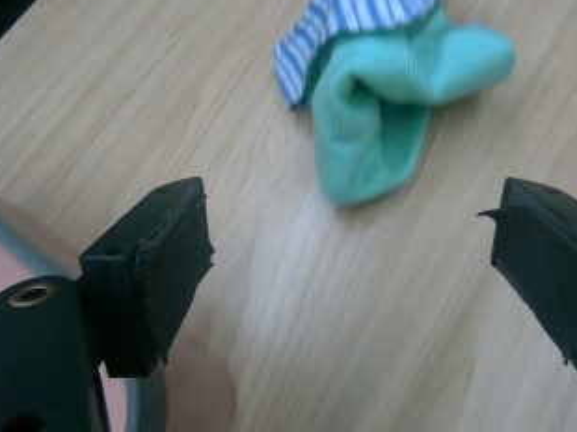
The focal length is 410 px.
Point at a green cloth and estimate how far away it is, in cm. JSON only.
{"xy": [386, 73], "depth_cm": 18.0}
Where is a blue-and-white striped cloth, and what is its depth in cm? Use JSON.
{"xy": [350, 8], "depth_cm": 18.7}
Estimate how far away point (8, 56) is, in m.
0.361
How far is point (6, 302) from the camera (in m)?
0.065
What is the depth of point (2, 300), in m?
0.065
